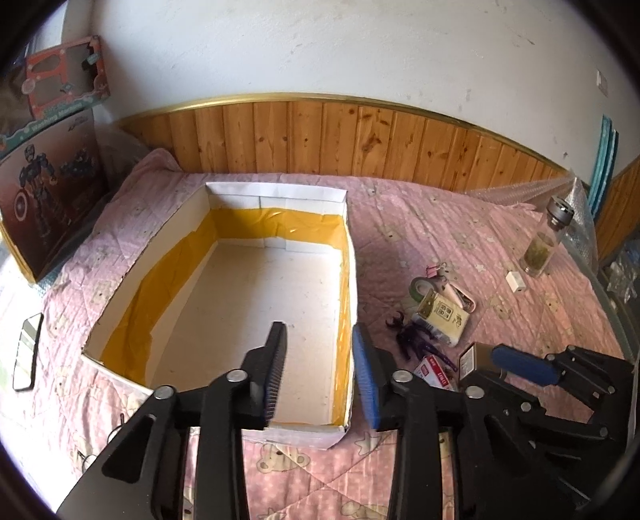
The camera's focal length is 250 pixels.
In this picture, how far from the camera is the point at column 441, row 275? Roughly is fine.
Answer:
It's 0.39 m away.
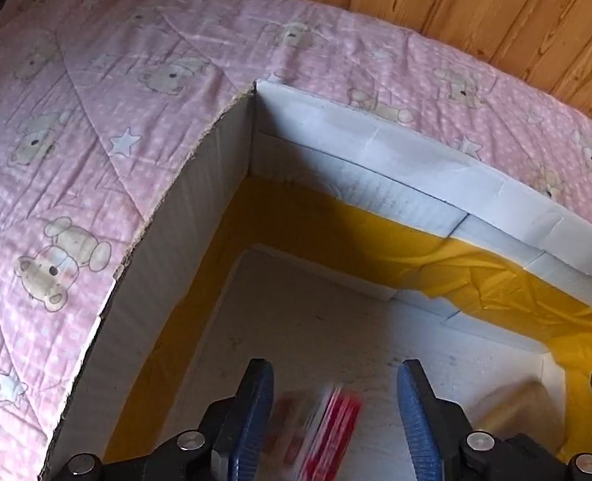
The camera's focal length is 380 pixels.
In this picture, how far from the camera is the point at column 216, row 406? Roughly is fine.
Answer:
It's 0.09 m away.
